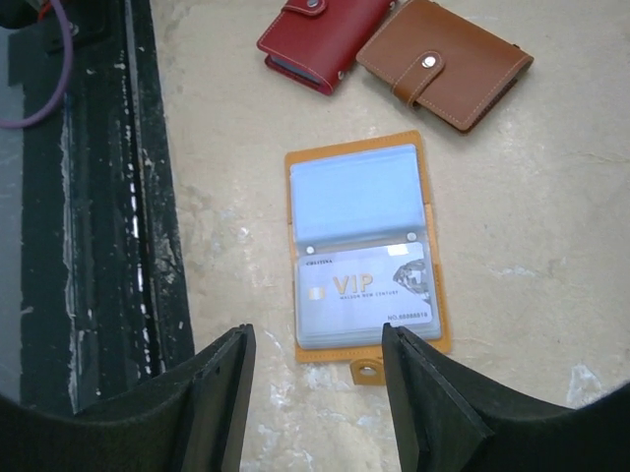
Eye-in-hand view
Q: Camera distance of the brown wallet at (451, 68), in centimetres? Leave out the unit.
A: 30.4
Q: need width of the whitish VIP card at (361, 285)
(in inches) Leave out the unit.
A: 2.1
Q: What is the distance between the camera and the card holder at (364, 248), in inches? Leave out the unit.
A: 11.6
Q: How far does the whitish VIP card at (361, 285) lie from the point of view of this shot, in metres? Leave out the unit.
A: 0.286
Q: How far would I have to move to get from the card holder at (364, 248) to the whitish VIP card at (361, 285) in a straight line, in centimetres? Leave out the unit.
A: 2.7
